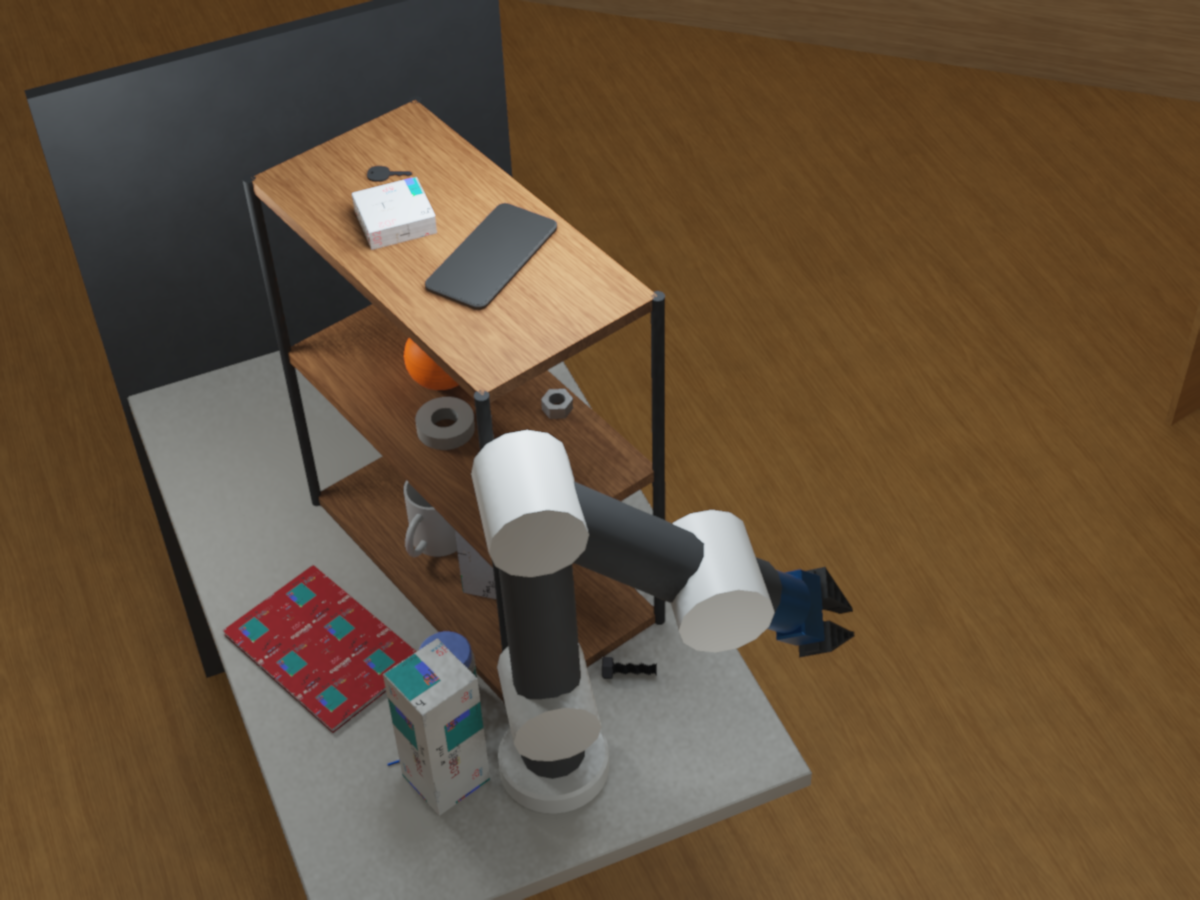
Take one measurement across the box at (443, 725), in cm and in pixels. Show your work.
Actual span ≈ 10.1 cm
Edges: (395, 735), (481, 718)
Apparent span = √((481 - 395)² + (735 - 718)²) = 88 px
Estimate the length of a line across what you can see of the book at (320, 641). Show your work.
Actual span ≈ 14.6 cm
Edges: (281, 685), (356, 602)
Apparent span = √((356 - 281)² + (685 - 602)²) = 112 px
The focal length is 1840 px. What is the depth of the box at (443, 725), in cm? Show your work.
Depth = focal length · actual span / apparent span = 1840 · 10.1 / 88 = 211.2 cm
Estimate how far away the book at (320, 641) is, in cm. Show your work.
Depth = focal length · actual span / apparent span = 1840 · 14.6 / 112 = 239.9 cm
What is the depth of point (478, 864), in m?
2.078
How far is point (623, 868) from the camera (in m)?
2.822
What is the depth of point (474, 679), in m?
2.006
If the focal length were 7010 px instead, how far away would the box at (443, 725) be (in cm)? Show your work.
Depth = focal length · actual span / apparent span = 7010 · 10.1 / 88 = 804.6 cm
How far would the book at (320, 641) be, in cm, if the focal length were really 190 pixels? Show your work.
Depth = focal length · actual span / apparent span = 190 · 14.6 / 112 = 24.8 cm
